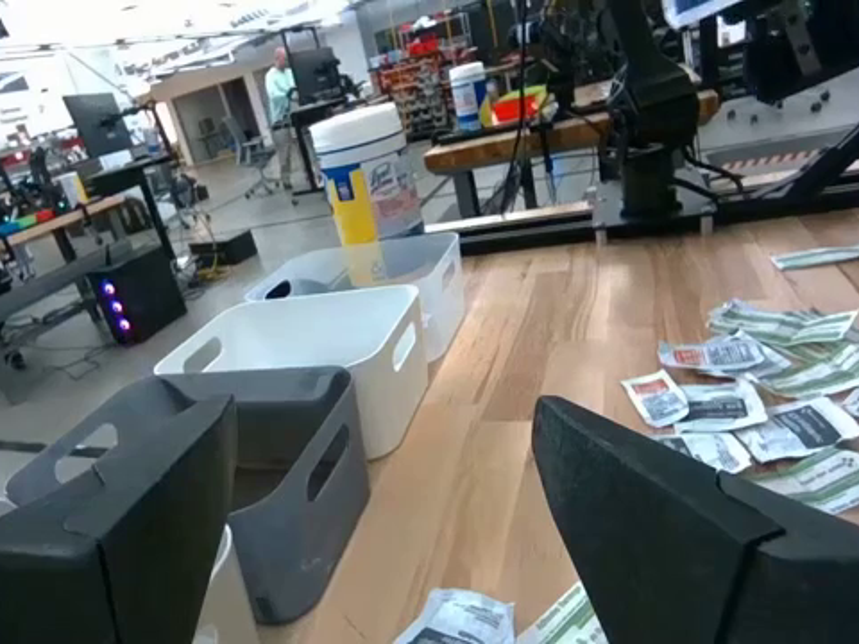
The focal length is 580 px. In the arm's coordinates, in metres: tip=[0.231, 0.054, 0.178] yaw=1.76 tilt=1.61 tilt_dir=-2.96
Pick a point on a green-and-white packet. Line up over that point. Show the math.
Green-and-white packet: at (836, 480)
Spot straight below the gripper: below the image
Offset right in the image ≈ 0.206 m
Offset up in the image ≈ 0.157 m
Image right, in the arm's axes = (cos(yaw), sin(yaw)) = (cos(1.76), sin(1.76)) = (-0.188, 0.982)
Image up, in the arm's axes = (-sin(yaw), cos(yaw)) = (-0.982, -0.188)
Move = offset right * image right + offset up * image up = 0.206 * (-0.188, 0.982) + 0.157 * (-0.982, -0.188) = (-0.193, 0.173) m
Goal = tip + move = (0.231, 0.054) + (-0.193, 0.173) = (0.038, 0.227) m
Distance to move = sqrt((-0.193)^2 + 0.173^2) = 0.259 m
Lined up already (within 0.02 m)? 0.259 >= 0.02, so no
